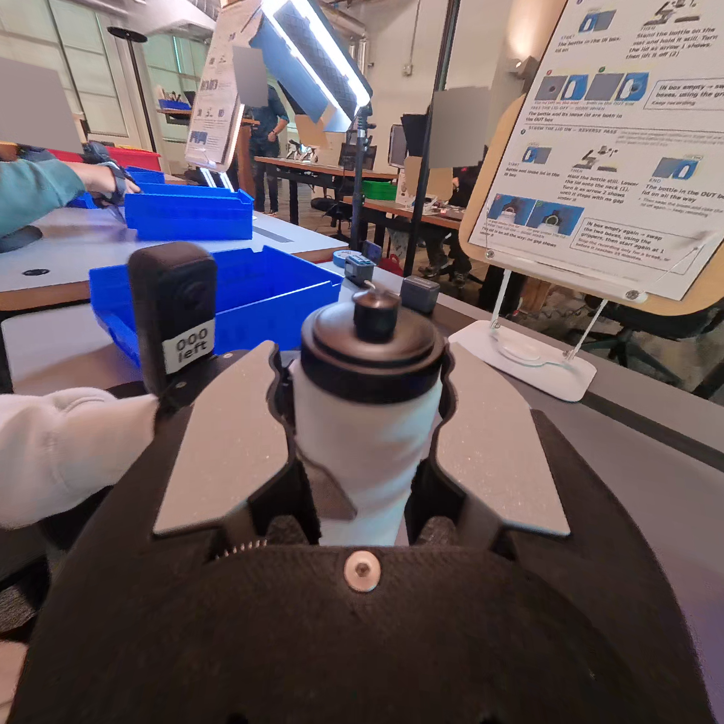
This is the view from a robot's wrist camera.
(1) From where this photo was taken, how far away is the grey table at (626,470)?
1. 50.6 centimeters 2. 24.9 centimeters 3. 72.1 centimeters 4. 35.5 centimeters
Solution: 4.
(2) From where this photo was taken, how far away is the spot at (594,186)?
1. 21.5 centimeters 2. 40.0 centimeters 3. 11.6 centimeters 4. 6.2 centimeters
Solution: 2.
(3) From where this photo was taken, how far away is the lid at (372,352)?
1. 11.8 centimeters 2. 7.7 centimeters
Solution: 1.
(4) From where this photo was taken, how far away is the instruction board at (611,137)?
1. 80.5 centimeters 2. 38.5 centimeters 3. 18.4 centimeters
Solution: 2.
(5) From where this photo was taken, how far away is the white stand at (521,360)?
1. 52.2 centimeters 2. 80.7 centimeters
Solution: 1.
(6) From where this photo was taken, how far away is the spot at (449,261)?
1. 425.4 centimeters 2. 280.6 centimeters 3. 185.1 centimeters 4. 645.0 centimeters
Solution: 2.
